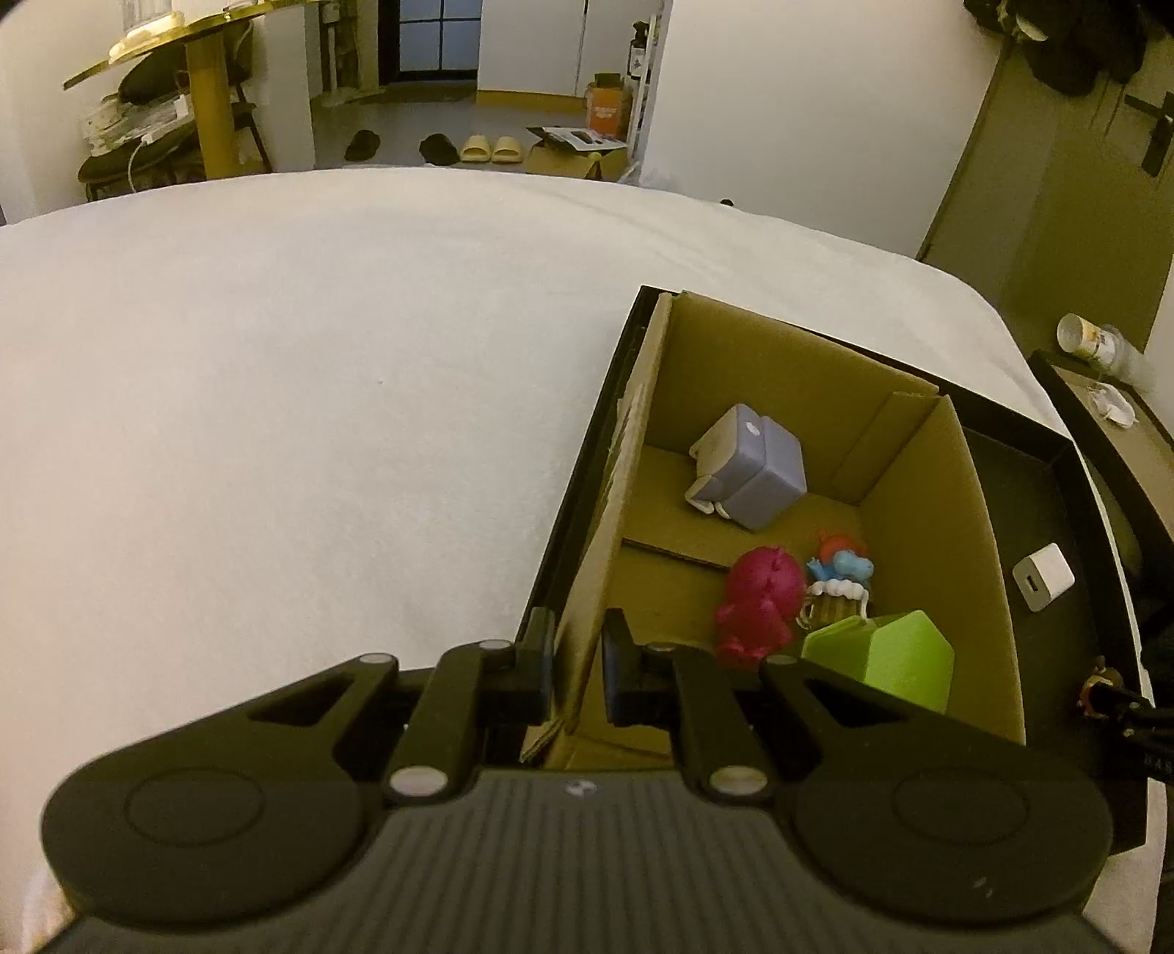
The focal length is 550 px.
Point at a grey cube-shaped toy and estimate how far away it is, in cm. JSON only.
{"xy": [753, 478], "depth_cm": 24.6}
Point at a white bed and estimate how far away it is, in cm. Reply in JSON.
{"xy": [294, 412], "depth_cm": 29.9}
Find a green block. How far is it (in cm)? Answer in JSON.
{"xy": [892, 654], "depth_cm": 16.8}
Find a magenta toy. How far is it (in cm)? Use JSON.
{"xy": [760, 599], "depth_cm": 21.6}
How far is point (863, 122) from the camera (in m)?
1.10
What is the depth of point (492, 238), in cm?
44.7
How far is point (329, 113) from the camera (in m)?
2.08
